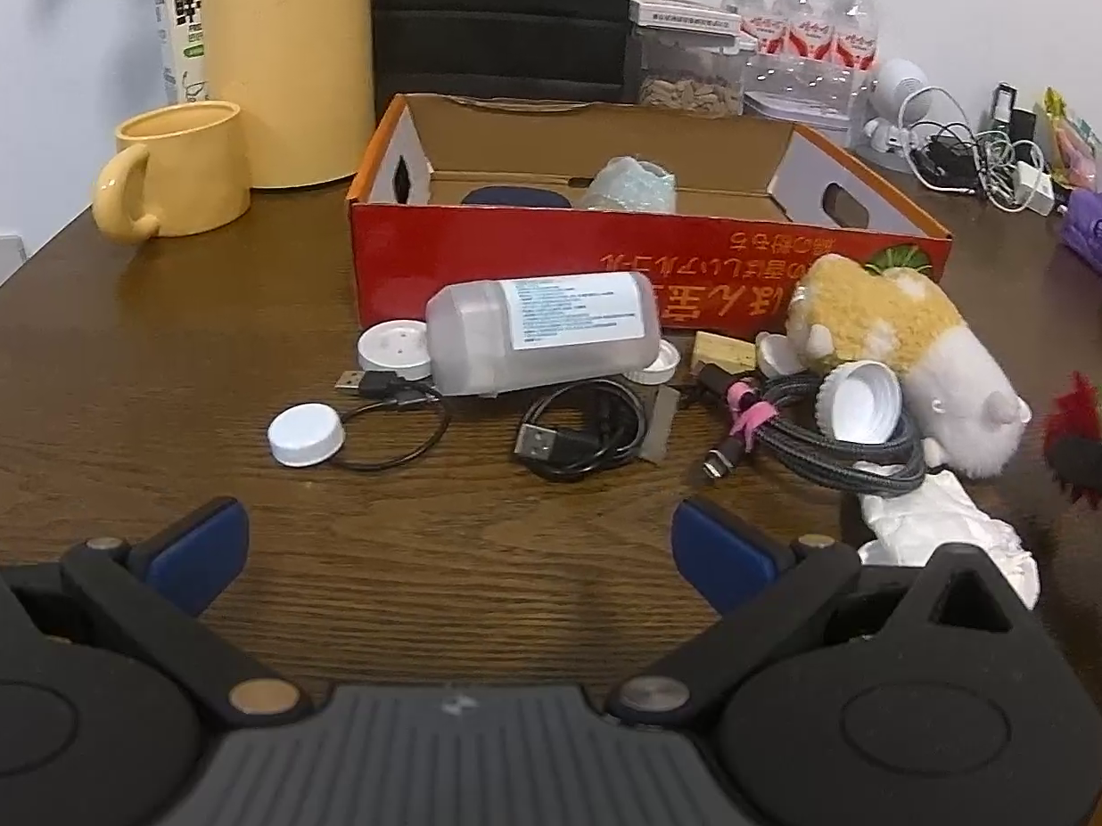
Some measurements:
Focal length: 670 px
Q: Rebuilding this photo as paper cutout layers, should the white bottle cap @ column 304, row 437 be placed in front of the yellow mug?
[A] no [B] yes
A: [B]
Q: Going straight to the frosted plastic bottle @ column 512, row 332 from the yellow mug, does the wrist move toward the image's left or right side?
[A] right [B] left
A: [A]
Q: If a zoomed-in crop is centered on the frosted plastic bottle @ column 512, row 332 and I want it on the yellow mug instead, which way do I slide the crop, left or right?
[A] right [B] left
A: [B]
Q: Is it false that the white bottle cap @ column 304, row 437 is smaller than the yellow mug in real life?
[A] yes [B] no
A: [B]
Q: A helper must lay a rope straight from the camera to one object. Which requires the longest rope, the yellow mug or the white bottle cap @ column 304, row 437?
[A] the yellow mug [B] the white bottle cap
A: [A]
Q: Which would use up less space in a suitcase: the white bottle cap @ column 304, row 437 or the yellow mug?
[A] the yellow mug [B] the white bottle cap
A: [B]
